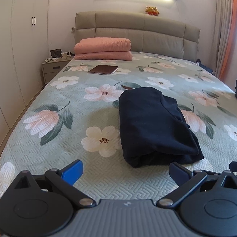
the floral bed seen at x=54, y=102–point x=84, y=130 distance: 26 centimetres
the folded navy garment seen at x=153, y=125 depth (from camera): 35 centimetres
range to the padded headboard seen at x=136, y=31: 164 centimetres
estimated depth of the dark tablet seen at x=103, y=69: 101 centimetres
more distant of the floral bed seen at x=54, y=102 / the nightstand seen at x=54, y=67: the nightstand
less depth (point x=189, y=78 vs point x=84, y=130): point x=84, y=130
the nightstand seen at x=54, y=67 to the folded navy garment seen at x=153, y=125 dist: 189 centimetres
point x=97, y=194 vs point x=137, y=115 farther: point x=137, y=115
